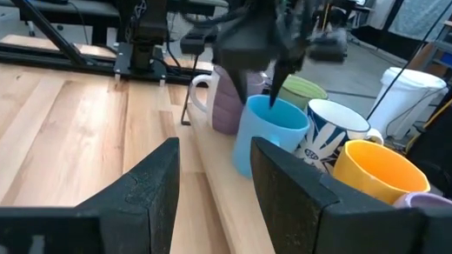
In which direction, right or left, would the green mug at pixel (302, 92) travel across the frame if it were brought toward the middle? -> left
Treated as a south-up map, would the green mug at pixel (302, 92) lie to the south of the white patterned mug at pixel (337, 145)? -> yes
